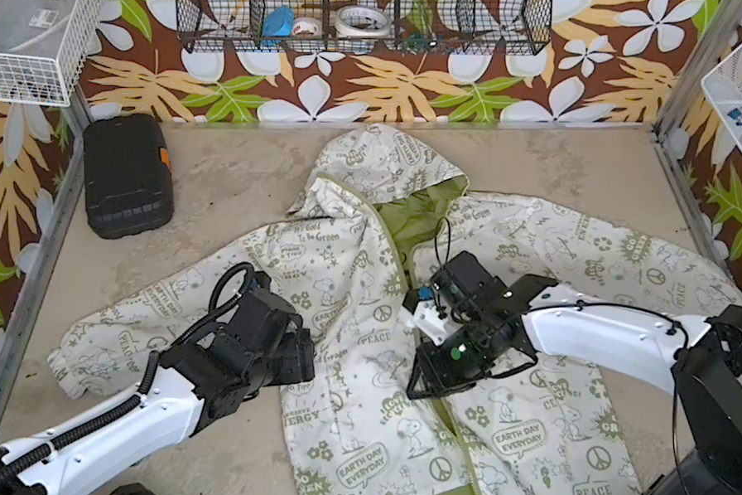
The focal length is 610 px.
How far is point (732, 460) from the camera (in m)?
0.47
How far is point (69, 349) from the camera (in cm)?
90.7
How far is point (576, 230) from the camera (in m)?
1.07
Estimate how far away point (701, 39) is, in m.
1.11
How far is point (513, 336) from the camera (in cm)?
66.6
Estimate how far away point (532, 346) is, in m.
0.65
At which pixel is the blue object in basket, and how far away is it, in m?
(278, 22), 0.952 m
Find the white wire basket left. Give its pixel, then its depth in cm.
(16, 18), 87.3 cm
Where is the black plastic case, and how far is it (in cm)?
(126, 158), 110.6 cm
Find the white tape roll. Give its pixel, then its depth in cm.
(352, 21), 100.7 cm
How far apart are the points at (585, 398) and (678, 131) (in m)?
0.64
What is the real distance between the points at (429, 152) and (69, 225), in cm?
65.7
